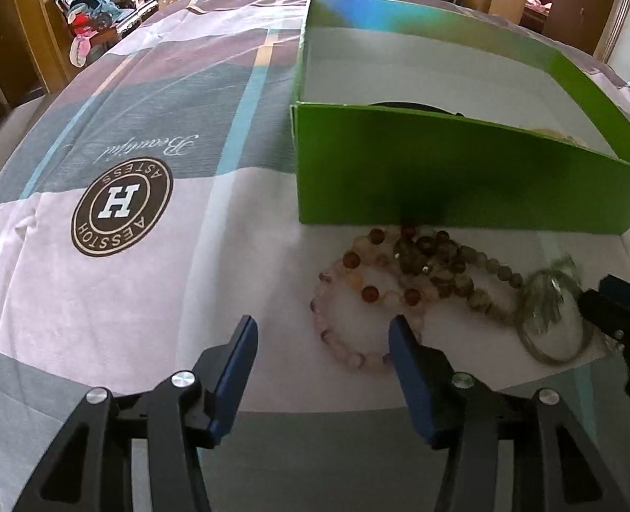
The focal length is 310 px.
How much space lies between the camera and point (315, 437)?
0.110m

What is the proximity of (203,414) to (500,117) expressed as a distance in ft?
0.988

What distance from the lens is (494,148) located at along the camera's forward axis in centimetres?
10.7

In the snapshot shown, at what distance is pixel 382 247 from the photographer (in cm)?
15.2

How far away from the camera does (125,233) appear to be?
158mm

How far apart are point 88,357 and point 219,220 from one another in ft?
0.349

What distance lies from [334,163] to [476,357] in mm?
111

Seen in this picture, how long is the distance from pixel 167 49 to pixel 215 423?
42.5 centimetres

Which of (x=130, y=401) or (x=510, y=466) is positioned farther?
(x=510, y=466)

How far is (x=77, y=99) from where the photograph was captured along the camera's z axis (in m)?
0.253

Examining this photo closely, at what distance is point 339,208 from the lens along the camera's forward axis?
0.149m

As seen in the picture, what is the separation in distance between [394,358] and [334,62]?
26.5cm

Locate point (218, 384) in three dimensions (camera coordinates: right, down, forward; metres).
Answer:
(-0.027, 0.036, 0.078)

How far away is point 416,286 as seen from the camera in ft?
0.468

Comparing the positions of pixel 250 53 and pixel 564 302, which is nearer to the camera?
pixel 564 302

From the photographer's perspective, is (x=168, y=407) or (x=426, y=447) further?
(x=426, y=447)

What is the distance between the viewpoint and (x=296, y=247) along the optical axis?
6.09 inches

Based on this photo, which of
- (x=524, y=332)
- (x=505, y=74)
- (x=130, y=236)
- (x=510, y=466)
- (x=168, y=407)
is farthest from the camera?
(x=505, y=74)

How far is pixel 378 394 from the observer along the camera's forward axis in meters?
0.120

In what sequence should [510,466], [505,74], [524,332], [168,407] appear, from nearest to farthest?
[168,407] → [510,466] → [524,332] → [505,74]

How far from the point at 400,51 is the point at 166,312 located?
295mm

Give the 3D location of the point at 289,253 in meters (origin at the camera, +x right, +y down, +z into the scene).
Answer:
(-0.013, -0.001, 0.153)

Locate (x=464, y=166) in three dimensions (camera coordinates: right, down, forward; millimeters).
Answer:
(65, -39, 118)
